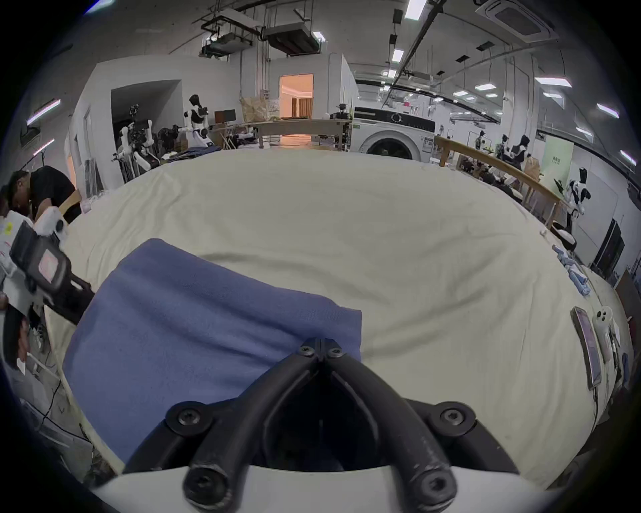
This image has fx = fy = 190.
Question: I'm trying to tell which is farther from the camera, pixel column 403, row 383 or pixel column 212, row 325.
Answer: pixel column 212, row 325

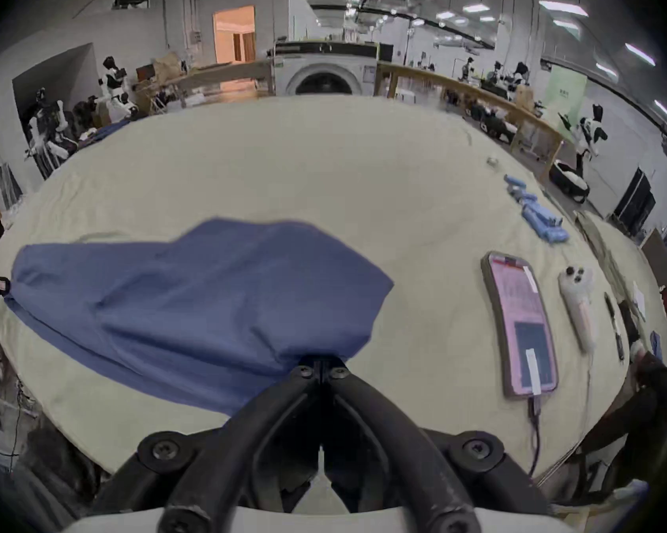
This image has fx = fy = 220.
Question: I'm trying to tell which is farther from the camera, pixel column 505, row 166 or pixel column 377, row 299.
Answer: pixel column 505, row 166

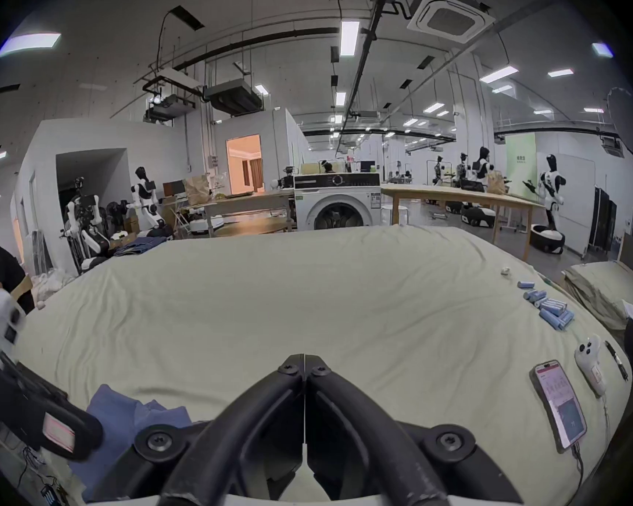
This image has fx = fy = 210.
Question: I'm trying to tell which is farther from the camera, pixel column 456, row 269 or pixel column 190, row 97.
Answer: pixel column 190, row 97

